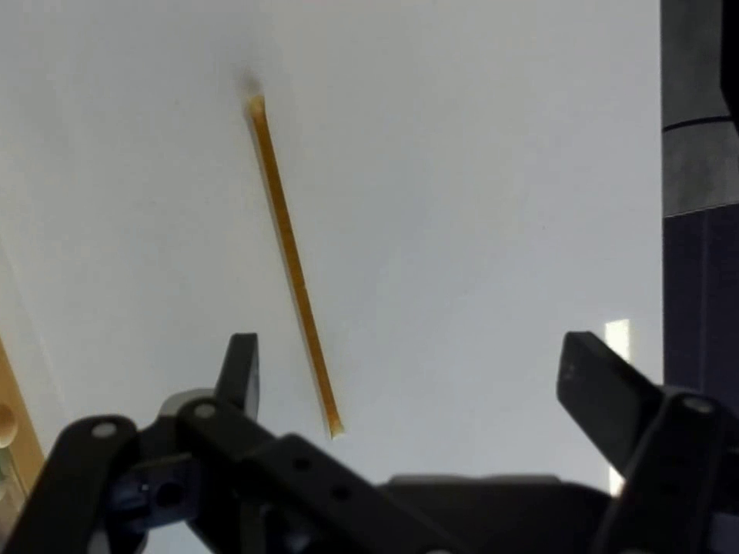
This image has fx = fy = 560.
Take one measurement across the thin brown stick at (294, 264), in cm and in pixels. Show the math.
Real span: about 16.5 cm
Opposite edges: (254, 97), (336, 436)
Span in the image = sqrt((336 - 254)^2 + (436 - 97)^2) = 349 px
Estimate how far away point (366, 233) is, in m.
0.254
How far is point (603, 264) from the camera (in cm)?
26.1
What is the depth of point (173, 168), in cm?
24.4
